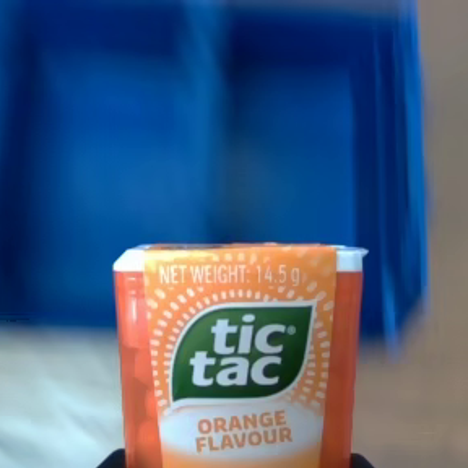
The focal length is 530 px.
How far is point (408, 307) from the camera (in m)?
0.241
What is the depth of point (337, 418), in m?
0.080
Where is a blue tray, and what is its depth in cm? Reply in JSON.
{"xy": [164, 121], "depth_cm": 31.9}
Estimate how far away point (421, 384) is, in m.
0.307
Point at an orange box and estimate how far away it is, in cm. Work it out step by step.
Pixel: (236, 314)
Edge pixels: (124, 414), (351, 414)
Apparent size = 351 - 124 = 227 px
Actual size ~ 3.5 cm
Distance from the camera = focal length * actual size / apparent size = 530 * 3.5 / 227 = 8.2 cm
